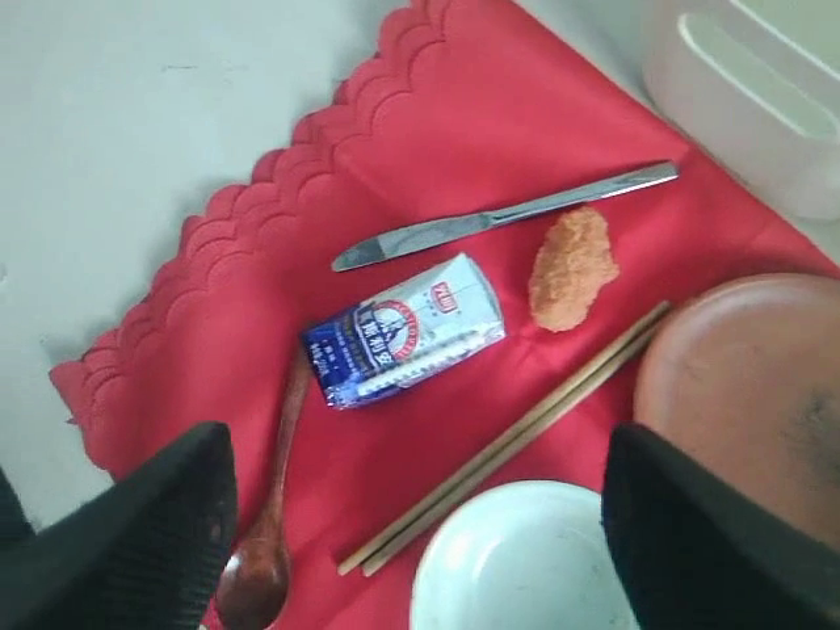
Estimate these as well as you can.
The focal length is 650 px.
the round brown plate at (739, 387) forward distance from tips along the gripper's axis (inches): 7.7
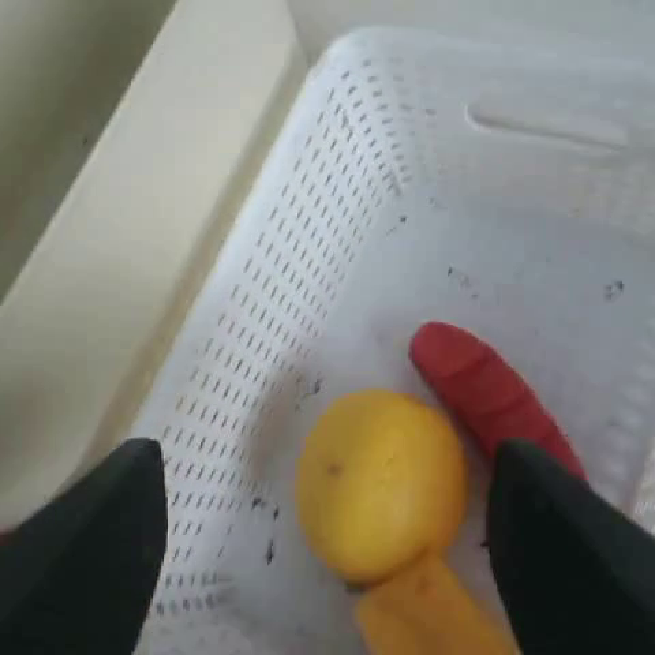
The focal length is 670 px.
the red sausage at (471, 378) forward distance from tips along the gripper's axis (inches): 4.3
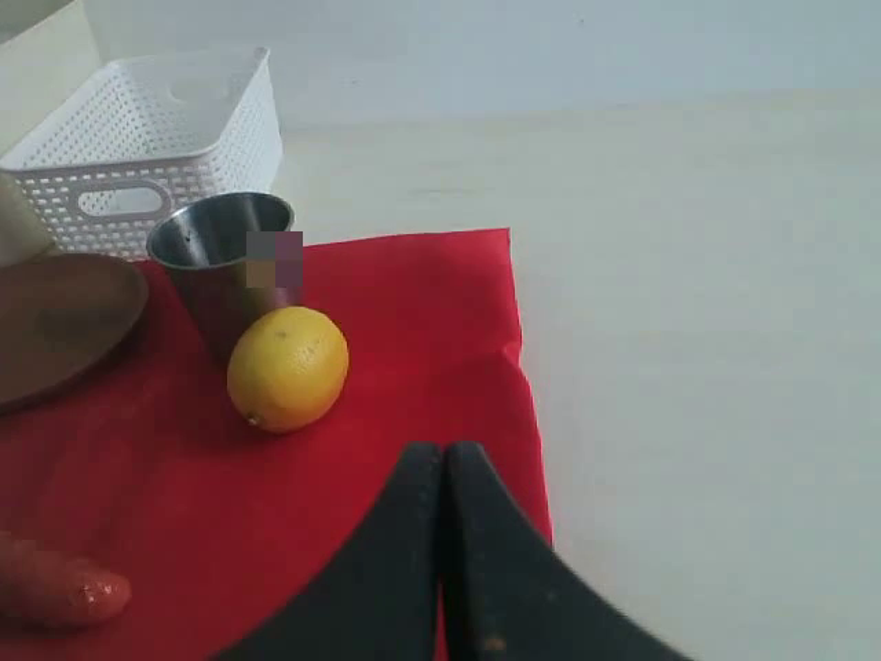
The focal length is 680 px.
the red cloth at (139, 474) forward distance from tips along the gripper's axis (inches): 7.3
